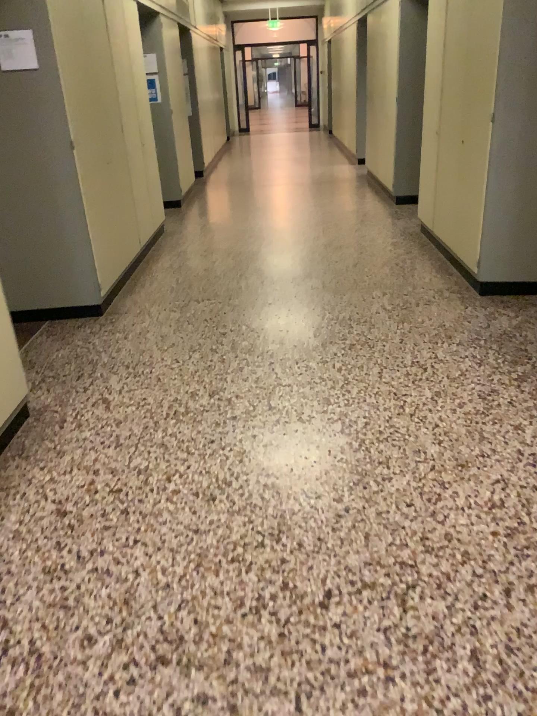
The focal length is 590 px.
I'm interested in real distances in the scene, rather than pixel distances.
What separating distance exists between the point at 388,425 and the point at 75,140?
2.75 m

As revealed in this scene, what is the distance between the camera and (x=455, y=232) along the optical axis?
14.6 ft

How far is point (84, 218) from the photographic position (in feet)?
12.7

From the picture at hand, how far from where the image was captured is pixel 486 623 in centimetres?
171

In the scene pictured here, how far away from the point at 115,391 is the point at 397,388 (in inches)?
58.4

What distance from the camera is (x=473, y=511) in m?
2.13

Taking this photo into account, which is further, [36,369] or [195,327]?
[195,327]

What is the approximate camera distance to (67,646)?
1.72 metres

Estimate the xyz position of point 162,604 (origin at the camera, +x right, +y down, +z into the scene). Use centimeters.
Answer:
(-33, 79, 184)

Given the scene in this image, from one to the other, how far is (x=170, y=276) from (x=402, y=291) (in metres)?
1.88

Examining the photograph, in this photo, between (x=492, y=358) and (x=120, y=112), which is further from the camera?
(x=120, y=112)

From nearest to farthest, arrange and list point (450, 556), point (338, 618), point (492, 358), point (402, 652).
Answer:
point (402, 652) < point (338, 618) < point (450, 556) < point (492, 358)

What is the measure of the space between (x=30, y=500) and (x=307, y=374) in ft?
4.96

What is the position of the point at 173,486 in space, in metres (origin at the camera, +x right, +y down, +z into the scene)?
(-0.38, 0.55, 2.39)

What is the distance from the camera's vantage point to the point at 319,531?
6.88ft

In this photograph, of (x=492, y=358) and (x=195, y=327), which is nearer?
(x=492, y=358)

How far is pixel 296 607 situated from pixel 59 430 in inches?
60.9

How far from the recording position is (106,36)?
438cm

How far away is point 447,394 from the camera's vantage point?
9.54ft

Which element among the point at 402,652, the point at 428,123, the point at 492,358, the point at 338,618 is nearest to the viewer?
the point at 402,652

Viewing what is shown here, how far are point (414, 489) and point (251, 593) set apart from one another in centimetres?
78

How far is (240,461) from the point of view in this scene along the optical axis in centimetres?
252

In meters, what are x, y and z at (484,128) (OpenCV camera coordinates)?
(1.36, -1.39, 3.71)
